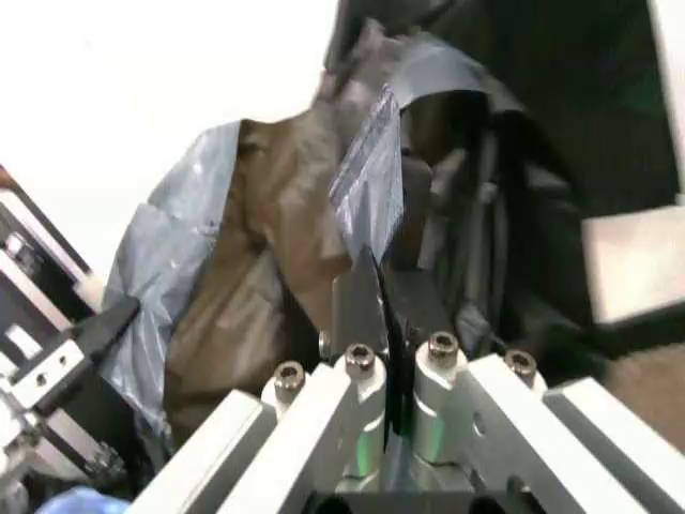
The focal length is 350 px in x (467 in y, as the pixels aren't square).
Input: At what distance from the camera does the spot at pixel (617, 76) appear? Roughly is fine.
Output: 0.31 metres
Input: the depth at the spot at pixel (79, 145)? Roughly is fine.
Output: 0.56 metres
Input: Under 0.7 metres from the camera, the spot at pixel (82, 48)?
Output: yes
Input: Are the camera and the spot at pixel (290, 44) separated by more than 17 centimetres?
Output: yes
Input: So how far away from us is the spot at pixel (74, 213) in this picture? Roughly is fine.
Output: 0.63 metres
